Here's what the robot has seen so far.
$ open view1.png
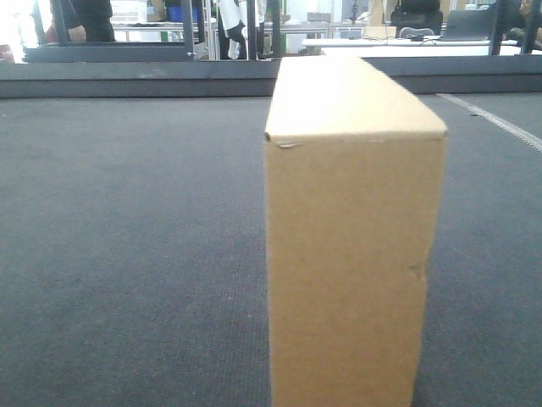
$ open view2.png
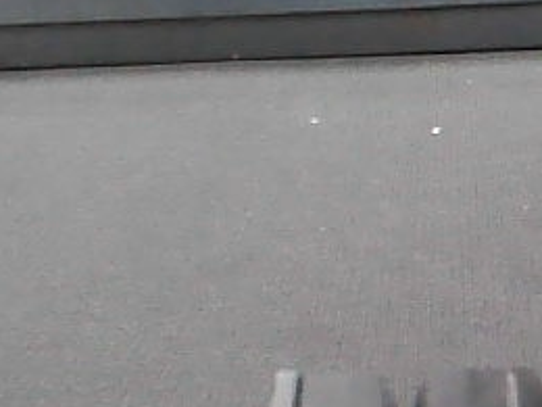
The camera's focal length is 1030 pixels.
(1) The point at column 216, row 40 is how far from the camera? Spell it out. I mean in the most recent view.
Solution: ninety-three centimetres
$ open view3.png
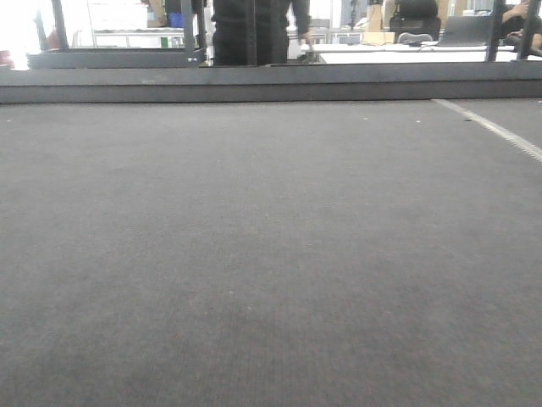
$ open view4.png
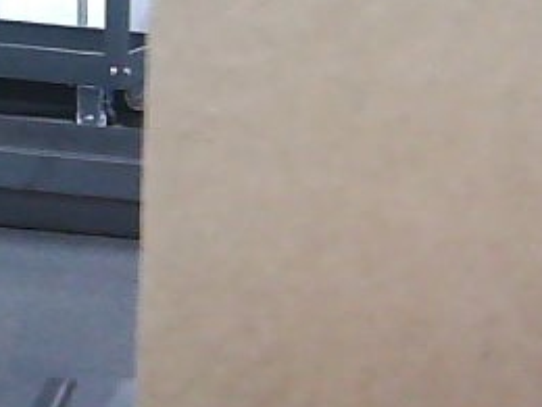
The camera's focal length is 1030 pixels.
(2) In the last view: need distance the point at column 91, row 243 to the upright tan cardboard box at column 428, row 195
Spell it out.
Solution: ninety-seven centimetres
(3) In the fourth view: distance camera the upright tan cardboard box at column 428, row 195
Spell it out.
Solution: nine centimetres
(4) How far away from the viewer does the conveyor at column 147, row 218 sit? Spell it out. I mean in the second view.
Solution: sixty centimetres
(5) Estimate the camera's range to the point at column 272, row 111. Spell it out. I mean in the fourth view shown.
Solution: nine centimetres
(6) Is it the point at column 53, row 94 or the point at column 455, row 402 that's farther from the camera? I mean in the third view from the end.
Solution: the point at column 53, row 94
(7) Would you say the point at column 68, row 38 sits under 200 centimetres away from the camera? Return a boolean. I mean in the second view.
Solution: true
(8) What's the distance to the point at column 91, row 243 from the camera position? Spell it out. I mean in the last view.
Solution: one hundred four centimetres
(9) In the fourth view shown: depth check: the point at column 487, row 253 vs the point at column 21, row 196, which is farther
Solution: the point at column 21, row 196
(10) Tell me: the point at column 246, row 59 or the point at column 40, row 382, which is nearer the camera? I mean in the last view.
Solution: the point at column 246, row 59
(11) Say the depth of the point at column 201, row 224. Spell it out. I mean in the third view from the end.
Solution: fifty-nine centimetres
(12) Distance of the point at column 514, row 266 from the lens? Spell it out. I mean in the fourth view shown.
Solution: nine centimetres
